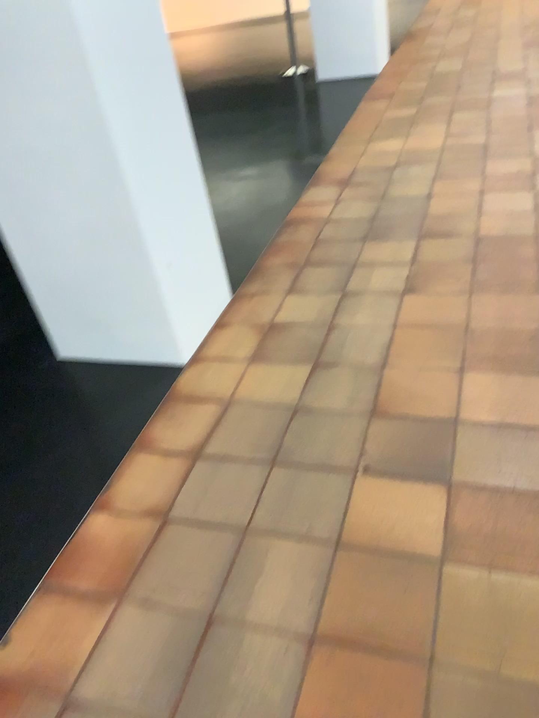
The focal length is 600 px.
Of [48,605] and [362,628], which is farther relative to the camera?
[48,605]

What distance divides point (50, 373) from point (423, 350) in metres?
1.46

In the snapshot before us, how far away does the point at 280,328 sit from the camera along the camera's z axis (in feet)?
7.84

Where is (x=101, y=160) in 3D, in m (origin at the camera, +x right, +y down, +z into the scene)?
(-0.52, -0.59, 1.85)

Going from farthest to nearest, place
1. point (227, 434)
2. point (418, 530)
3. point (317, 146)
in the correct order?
1. point (317, 146)
2. point (227, 434)
3. point (418, 530)

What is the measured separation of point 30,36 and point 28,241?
27.9 inches

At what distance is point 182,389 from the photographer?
7.10ft

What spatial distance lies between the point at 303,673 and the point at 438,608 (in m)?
0.33

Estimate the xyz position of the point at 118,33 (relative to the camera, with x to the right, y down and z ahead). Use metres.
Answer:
(-0.46, -0.97, 1.82)

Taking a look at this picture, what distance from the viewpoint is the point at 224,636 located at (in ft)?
4.49

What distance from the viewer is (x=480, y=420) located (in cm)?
178

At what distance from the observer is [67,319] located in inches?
92.7

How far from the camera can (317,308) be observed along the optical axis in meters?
2.46

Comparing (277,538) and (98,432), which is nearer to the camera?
(277,538)

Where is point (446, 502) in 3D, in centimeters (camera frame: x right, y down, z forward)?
(47, 40, 157)

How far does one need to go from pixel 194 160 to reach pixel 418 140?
7.40 feet

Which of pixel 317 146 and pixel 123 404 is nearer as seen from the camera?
pixel 123 404

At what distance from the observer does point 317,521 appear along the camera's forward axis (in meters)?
1.59

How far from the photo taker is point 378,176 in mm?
3572

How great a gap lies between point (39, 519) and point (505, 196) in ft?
8.61

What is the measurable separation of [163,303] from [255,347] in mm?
397

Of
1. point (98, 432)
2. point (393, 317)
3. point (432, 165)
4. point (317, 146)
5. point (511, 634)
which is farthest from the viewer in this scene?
point (317, 146)

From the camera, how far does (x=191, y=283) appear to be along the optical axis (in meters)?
2.33
